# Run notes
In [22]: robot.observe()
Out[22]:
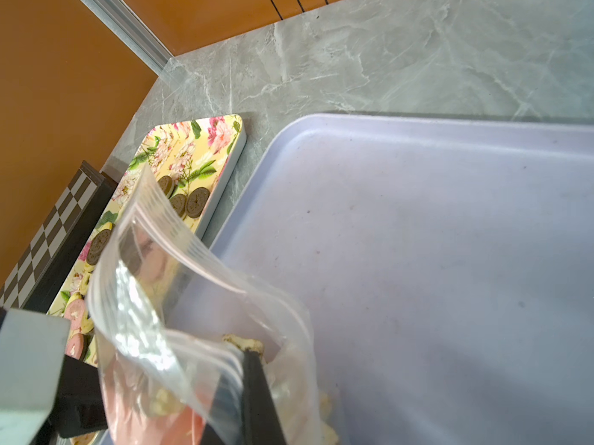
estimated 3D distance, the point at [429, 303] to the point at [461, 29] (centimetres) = 17.2
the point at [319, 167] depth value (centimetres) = 21.4
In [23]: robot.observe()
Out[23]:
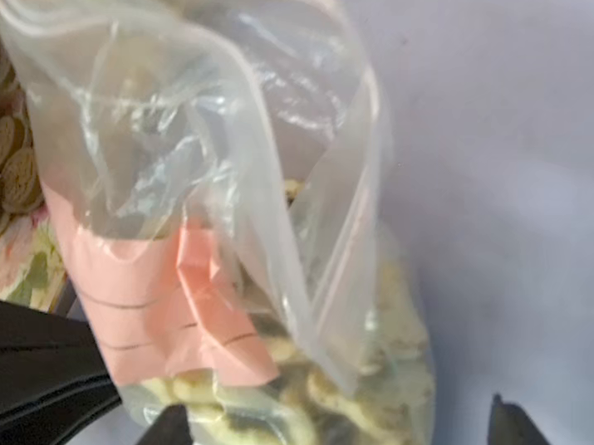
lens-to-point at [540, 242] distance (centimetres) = 15.2
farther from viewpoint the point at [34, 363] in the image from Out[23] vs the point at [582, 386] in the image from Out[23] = point at [34, 363] in the image from Out[23]
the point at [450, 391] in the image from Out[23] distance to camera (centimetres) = 16.1
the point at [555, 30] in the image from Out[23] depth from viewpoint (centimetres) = 15.9
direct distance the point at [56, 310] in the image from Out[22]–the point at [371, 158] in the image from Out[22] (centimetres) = 39.7
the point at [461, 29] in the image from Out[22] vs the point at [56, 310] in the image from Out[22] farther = point at [56, 310] in the image from Out[22]
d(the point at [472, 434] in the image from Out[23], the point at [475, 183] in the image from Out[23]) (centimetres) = 6.4
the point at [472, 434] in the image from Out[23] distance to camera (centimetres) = 15.6
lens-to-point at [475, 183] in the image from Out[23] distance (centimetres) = 16.6
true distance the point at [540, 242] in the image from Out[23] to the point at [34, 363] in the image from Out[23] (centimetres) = 15.2
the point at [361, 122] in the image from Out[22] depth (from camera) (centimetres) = 20.1
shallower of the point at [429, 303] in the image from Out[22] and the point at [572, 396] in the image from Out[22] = point at [572, 396] in the image from Out[22]
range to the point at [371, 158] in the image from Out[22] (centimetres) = 19.6
